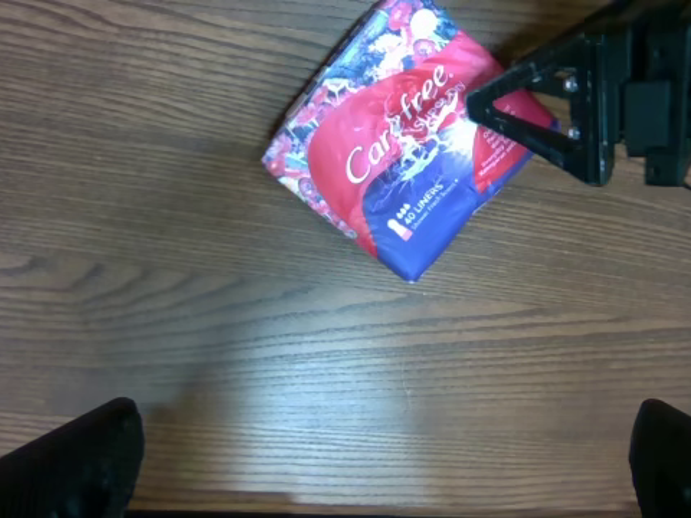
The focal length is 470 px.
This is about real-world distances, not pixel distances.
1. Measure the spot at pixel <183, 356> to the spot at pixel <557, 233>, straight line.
Around 29.0 cm
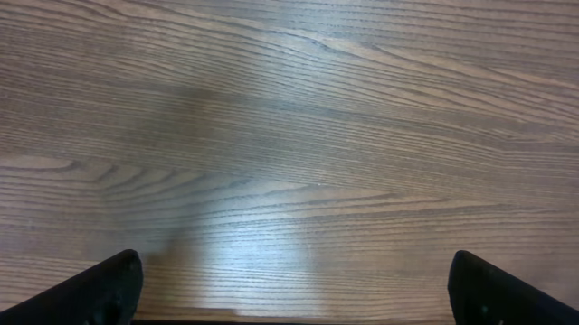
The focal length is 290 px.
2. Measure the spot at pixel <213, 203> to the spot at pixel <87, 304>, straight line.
Around 26.9 cm
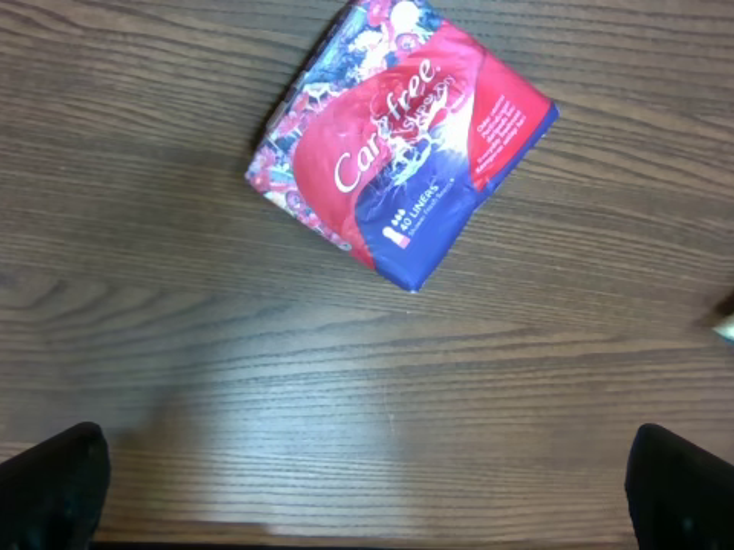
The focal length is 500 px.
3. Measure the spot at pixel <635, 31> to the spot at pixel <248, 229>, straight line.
Around 27.7 cm
